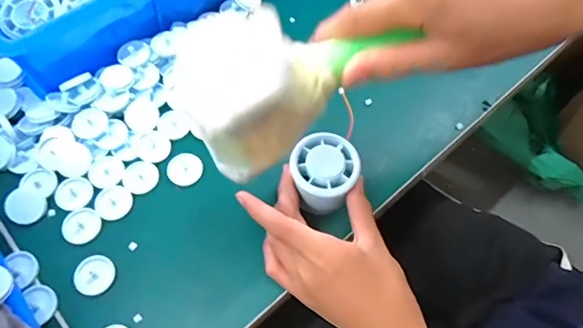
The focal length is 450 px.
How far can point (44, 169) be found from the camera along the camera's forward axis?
0.406 metres

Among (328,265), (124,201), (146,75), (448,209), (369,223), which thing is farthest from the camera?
(448,209)

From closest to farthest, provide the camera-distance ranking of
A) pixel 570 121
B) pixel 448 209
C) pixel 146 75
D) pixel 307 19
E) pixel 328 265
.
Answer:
pixel 328 265 < pixel 146 75 < pixel 307 19 < pixel 448 209 < pixel 570 121

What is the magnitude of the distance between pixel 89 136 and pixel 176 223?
11.5cm

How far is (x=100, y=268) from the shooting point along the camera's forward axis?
372mm

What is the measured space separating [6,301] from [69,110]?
175 millimetres

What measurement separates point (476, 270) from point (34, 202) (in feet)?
1.584

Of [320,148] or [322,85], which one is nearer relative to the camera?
[322,85]

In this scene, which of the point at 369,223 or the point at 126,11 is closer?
the point at 369,223

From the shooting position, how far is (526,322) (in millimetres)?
467

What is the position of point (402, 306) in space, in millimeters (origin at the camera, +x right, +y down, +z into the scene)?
(82, 105, 333)

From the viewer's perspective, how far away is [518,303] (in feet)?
1.626

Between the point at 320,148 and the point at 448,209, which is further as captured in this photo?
the point at 448,209

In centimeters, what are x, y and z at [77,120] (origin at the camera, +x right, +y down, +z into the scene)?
(-19.7, -4.0, 41.5)

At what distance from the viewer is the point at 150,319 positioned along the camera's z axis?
359 millimetres

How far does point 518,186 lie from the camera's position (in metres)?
1.231

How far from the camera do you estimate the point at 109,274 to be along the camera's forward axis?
1.218 ft

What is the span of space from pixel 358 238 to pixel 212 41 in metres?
0.260

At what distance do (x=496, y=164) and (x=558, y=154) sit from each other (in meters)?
0.157

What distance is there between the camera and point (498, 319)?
1.582 ft

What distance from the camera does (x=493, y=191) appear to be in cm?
124.1

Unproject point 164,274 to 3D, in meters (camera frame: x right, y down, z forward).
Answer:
(-0.106, 0.093, 0.378)

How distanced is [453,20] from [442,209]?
41.4 cm
